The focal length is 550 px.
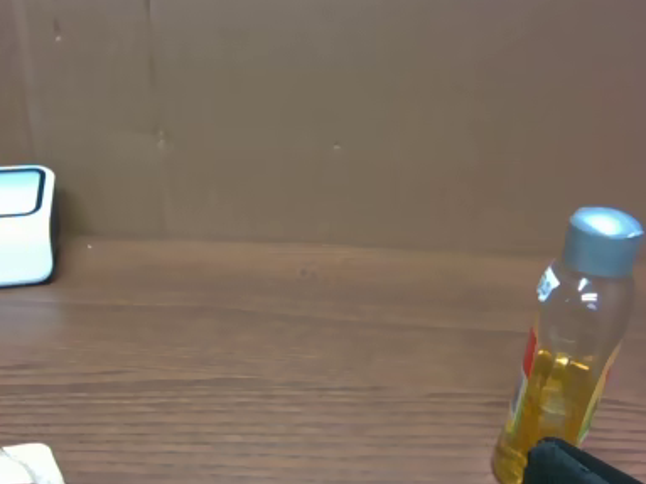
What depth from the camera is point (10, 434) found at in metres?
0.327

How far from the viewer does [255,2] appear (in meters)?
0.534

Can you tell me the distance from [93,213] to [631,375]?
0.553 m

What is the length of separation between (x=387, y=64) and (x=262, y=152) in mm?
155

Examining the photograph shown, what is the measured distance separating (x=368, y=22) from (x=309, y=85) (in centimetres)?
8.1

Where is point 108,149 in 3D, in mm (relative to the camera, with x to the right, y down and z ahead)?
(-239, -104, 592)

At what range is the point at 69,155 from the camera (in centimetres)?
59.5

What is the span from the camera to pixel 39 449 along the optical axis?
0.312 m

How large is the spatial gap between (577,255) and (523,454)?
0.118 metres

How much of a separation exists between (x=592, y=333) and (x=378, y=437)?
0.469ft

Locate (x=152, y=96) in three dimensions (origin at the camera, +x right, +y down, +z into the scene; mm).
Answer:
(-181, -154, 569)

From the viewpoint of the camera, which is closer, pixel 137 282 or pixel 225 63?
pixel 137 282

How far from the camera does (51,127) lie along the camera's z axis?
22.91 inches

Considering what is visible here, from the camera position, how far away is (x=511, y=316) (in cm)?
50.4

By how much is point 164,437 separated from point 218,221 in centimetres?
32.5

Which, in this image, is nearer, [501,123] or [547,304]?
[547,304]

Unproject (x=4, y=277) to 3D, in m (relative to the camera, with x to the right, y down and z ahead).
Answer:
(-0.304, 0.033, 0.490)

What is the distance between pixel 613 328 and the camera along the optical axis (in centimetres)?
28.5

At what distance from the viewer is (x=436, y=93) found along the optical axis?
57.1 centimetres

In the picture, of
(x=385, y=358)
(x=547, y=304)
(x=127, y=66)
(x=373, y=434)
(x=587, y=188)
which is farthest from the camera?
(x=587, y=188)

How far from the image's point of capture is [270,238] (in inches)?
24.92

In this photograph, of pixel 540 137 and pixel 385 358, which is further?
pixel 540 137

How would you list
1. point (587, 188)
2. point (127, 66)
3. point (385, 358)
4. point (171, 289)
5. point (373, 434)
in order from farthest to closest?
point (587, 188) > point (127, 66) > point (171, 289) > point (385, 358) > point (373, 434)
